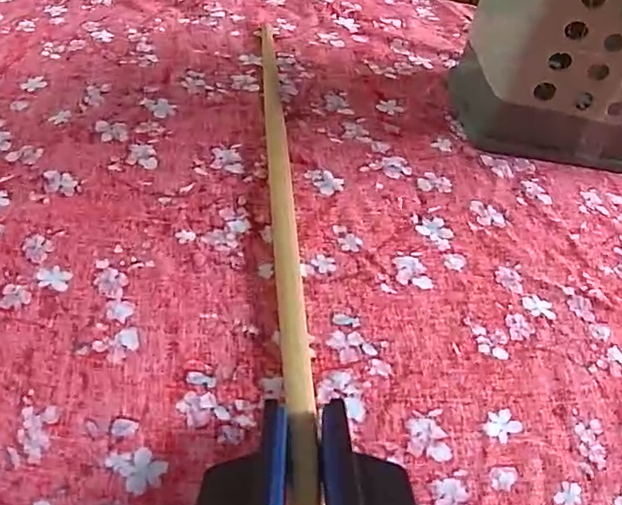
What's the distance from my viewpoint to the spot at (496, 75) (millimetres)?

191 millimetres

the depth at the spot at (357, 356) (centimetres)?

14.1 centimetres

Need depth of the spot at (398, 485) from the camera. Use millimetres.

90 millimetres

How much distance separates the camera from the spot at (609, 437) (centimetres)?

13.5 centimetres

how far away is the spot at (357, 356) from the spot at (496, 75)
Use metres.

0.119 metres

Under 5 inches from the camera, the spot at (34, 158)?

no

